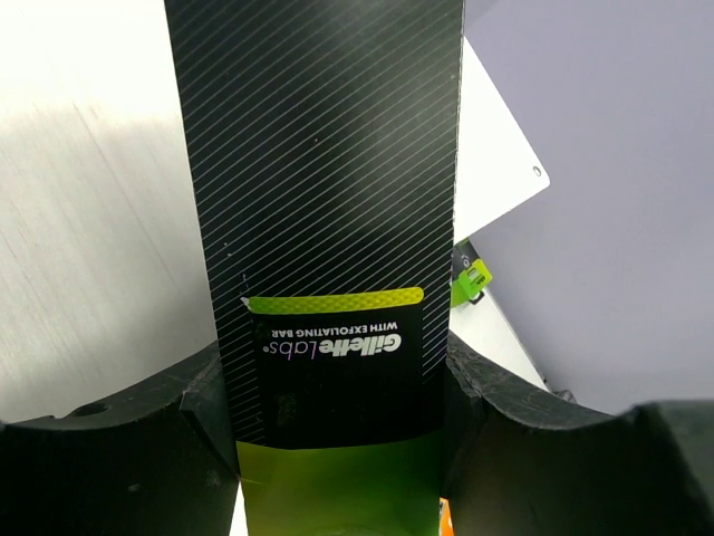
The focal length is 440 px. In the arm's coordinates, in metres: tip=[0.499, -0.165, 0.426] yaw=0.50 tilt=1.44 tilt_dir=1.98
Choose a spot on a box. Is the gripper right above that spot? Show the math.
Box: pixel (324, 201)
Spot straight below the gripper: (141, 446)
Offset right in the image ≈ -0.039 m (measured in the arm's xy plane; from this camera angle, the point appears right of the landing spot)
Offset up in the image ≈ -0.003 m
Image right, in the arm's axes = (cos(yaw), sin(yaw)) = (cos(0.50), sin(0.50)) = (0.878, 0.479)
Image up, in the arm's axes = (-sin(yaw), cos(yaw)) = (-0.479, 0.878)
Move = offset right * image right + offset up * image up = -0.039 * (0.878, 0.479) + (-0.003) * (-0.479, 0.878) = (-0.033, -0.021) m
New position = tip + move = (0.499, -0.165) + (-0.033, -0.021) = (0.466, -0.186) m
Distance to move = sqrt((-0.033)^2 + (-0.021)^2) = 0.039 m
Lined up (within 0.02 m)? 0.039 >= 0.02, so no
